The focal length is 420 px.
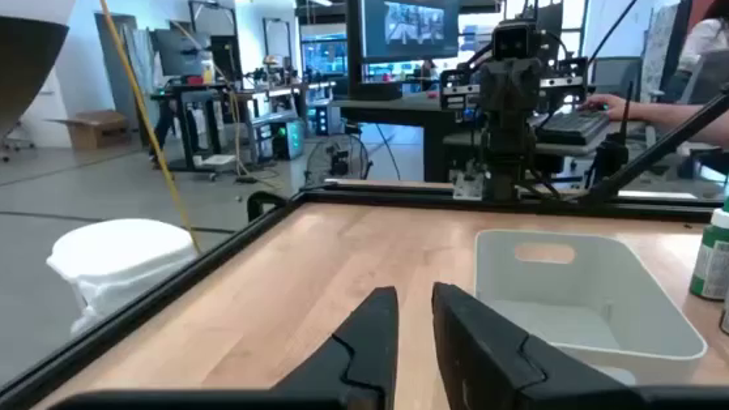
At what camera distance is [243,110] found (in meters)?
4.283

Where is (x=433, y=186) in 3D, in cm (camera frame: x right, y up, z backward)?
(13.5, 3.7, -83.2)

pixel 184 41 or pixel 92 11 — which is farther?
pixel 92 11

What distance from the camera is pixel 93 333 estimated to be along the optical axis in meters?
0.385

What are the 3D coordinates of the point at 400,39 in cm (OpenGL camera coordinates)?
(11.3, 51.4, -133.5)

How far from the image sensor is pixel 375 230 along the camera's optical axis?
64.8cm

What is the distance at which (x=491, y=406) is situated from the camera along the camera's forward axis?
2.63 inches

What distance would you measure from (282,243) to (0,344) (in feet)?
5.985

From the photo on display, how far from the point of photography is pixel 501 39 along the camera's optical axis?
0.560 metres

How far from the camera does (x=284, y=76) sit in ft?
14.429

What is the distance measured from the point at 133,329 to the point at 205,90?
3.854m

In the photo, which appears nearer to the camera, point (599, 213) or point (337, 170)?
point (599, 213)

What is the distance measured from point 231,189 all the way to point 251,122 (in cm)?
95.2

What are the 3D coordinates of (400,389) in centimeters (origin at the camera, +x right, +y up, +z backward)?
(2.8, -14.4, -32.3)

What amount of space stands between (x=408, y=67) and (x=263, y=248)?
43.70 inches

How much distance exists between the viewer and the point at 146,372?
351 mm

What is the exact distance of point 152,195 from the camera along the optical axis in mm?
3573

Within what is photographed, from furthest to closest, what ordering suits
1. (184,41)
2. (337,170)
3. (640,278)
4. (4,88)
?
(184,41) > (337,170) > (640,278) > (4,88)

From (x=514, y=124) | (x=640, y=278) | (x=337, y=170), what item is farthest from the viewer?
(x=337, y=170)

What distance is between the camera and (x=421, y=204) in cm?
74.3

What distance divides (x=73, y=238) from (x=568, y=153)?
137.2 centimetres

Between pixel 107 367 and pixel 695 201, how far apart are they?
0.851m

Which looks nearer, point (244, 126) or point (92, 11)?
point (244, 126)
